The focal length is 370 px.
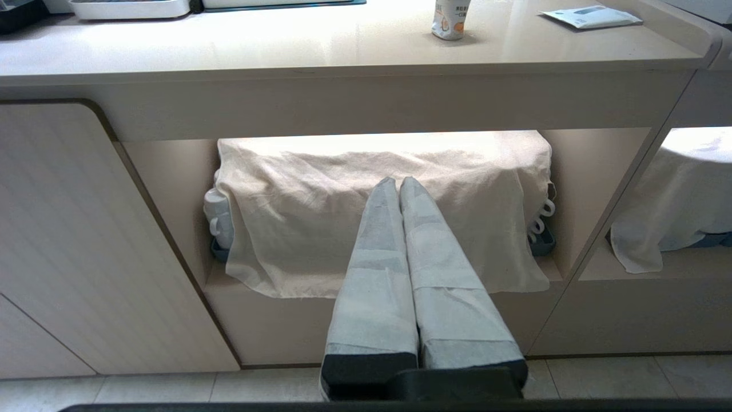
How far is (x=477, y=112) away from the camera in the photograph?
52.6cm

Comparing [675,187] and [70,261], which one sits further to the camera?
[675,187]

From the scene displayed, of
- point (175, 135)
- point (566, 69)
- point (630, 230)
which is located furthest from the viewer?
point (630, 230)

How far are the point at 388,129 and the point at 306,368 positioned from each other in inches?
32.71

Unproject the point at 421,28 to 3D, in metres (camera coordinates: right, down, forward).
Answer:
(0.083, -0.281, 0.574)

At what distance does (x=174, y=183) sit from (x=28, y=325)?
0.568 meters

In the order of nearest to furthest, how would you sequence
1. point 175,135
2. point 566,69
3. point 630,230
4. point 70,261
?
1. point 566,69
2. point 175,135
3. point 70,261
4. point 630,230

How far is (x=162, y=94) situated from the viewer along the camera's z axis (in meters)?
0.496

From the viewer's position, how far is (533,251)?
0.861m

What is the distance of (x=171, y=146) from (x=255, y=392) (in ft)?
2.411

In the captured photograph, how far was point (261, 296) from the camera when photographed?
2.723 feet

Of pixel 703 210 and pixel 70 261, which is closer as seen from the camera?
pixel 70 261

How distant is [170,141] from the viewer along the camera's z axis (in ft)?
2.205

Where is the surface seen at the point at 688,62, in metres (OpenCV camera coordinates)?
(0.421, -0.192, 0.483)

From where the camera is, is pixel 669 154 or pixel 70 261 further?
pixel 669 154

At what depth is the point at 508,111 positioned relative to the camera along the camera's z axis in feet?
1.728

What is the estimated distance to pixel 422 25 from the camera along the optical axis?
0.586 meters

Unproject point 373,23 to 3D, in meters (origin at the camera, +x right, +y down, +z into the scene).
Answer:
(0.009, -0.305, 0.603)

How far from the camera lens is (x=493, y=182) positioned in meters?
0.767

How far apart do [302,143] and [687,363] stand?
128.1 cm

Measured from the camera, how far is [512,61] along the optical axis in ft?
1.576

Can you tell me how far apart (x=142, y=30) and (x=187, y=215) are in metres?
0.335

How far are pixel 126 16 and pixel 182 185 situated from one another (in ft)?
0.989
